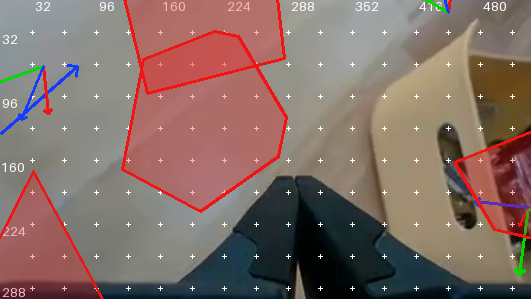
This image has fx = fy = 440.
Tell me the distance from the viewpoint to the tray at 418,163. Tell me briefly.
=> That's 228 mm.
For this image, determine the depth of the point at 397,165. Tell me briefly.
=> The point at 397,165 sits about 240 mm away.
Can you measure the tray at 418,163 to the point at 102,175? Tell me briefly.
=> The distance is about 156 mm.
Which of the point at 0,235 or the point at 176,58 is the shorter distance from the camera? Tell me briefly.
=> The point at 0,235 is nearer.
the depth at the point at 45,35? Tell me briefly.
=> Depth: 181 mm.
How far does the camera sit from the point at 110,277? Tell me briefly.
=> Maybe 177 mm.
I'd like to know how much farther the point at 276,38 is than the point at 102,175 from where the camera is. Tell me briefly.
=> Estimated 60 mm.
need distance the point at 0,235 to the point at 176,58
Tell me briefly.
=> Around 106 mm, point to point.
